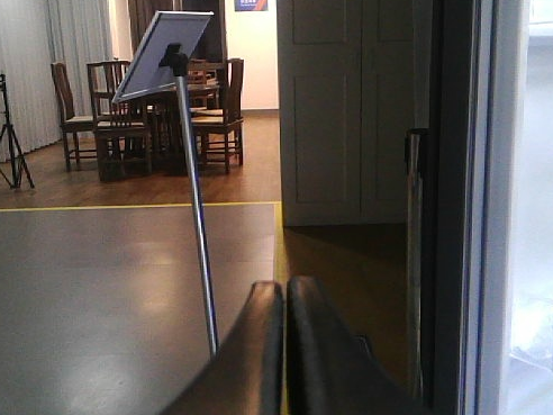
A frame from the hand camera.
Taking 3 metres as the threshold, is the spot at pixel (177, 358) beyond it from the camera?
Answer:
no
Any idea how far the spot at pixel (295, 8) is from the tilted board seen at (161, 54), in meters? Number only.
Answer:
2.28
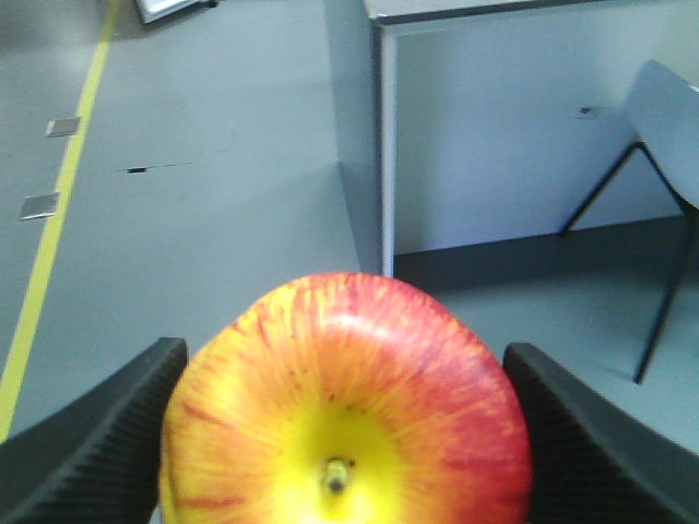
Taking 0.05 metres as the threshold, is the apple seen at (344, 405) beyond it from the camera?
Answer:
yes
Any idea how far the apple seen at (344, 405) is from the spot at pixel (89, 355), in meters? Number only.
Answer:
1.58
